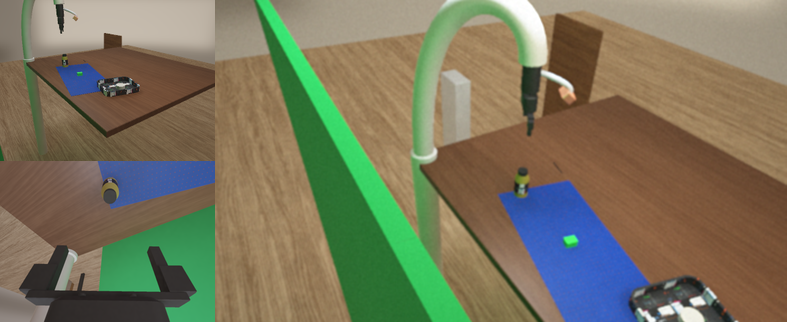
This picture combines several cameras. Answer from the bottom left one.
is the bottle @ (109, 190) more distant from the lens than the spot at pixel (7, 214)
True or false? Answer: false
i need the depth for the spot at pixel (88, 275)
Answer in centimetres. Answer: Looks like 248.4 centimetres.
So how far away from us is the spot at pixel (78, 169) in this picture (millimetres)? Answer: Maybe 275 millimetres.
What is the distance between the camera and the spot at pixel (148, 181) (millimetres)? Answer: Somewhere near 287 millimetres.
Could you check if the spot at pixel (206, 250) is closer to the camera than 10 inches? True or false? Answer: false
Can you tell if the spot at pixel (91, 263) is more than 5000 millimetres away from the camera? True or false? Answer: false
